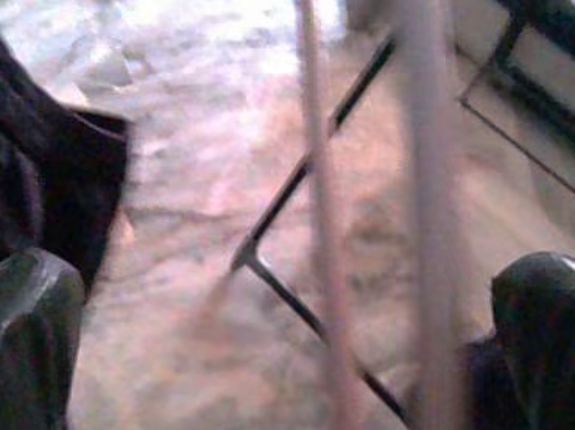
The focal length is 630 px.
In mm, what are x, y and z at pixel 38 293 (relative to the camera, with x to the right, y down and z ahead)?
(-32, 10, 78)

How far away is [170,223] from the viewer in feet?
2.894

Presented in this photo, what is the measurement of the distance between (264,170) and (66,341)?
2.923 ft

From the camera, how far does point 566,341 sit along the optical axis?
0.083 metres

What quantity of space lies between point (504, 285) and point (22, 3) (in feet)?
3.673

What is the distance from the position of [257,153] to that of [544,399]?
0.914 metres

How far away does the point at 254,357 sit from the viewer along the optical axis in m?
0.806

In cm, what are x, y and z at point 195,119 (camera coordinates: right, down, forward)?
(-14.7, -15.0, 99.8)

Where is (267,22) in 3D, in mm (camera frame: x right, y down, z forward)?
(-40, -353, 1176)

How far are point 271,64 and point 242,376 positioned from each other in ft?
1.868

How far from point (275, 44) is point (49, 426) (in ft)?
3.665

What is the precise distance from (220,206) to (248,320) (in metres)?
0.181

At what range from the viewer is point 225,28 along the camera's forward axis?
3.729 feet

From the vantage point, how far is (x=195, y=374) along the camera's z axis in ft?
2.540

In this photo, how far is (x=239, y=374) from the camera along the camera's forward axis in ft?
2.586

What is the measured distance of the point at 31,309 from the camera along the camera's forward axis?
7.5cm

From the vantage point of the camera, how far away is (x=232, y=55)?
3.614 feet

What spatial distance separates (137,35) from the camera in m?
1.073
